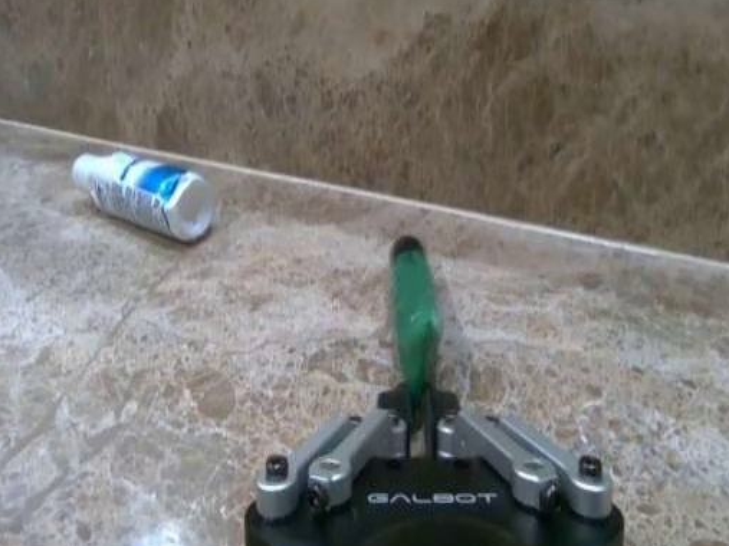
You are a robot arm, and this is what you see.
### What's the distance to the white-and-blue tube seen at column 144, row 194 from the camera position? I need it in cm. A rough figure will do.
35 cm

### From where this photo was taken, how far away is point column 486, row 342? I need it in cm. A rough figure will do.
26 cm

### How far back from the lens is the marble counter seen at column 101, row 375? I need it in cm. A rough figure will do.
27 cm

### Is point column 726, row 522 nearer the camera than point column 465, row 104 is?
yep

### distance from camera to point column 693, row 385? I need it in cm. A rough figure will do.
22 cm

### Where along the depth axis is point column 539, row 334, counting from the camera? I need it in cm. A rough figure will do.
26 cm

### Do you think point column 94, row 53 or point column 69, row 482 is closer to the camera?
point column 69, row 482

